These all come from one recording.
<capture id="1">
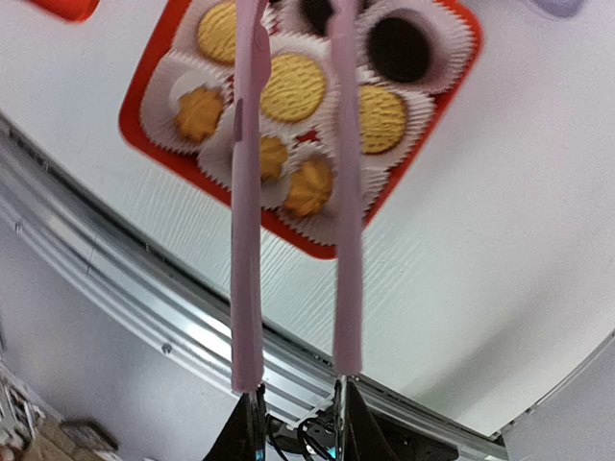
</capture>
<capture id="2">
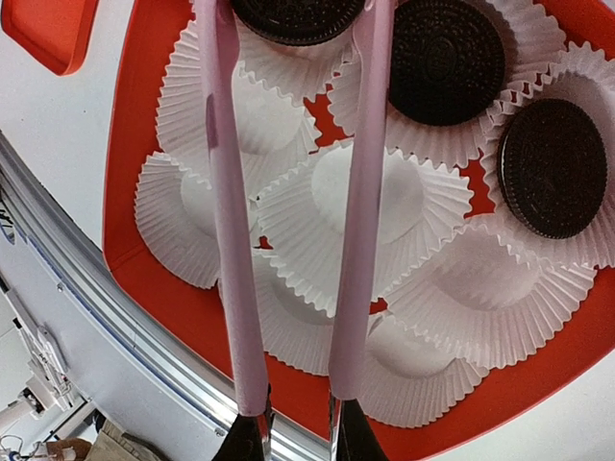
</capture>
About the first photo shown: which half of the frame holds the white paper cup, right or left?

left

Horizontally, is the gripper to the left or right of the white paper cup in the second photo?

left

